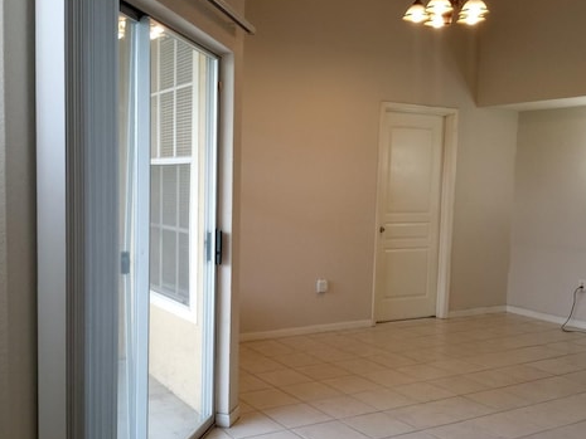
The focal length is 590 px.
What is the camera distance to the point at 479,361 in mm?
4595

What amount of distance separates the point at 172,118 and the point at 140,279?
2.57 ft

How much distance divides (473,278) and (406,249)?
0.88 metres

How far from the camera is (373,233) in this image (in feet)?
18.1

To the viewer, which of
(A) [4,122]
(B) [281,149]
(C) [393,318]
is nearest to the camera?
(A) [4,122]

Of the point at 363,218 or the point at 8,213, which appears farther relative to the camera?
the point at 363,218

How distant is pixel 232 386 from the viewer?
10.3 feet

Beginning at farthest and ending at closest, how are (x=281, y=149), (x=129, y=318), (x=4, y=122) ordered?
(x=281, y=149) → (x=129, y=318) → (x=4, y=122)

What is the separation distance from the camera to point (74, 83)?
1490 mm

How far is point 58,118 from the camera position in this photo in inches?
57.3

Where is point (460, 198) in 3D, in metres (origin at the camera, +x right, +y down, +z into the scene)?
(1.67, -0.21, 6.05)

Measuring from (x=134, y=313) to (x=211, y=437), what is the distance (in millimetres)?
1055

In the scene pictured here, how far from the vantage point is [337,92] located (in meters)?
5.22

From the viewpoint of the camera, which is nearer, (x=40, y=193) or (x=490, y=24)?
(x=40, y=193)

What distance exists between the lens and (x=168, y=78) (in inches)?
102

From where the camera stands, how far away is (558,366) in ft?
14.8

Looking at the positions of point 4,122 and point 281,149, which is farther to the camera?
point 281,149

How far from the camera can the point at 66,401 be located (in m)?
1.50

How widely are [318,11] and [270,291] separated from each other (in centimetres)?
241

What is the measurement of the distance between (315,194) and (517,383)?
7.13ft

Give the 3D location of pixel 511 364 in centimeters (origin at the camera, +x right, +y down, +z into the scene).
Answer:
(165, 110, 455)

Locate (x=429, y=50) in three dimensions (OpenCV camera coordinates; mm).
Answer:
(1275, -1587, 5726)

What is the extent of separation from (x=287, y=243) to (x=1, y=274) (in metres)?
3.70
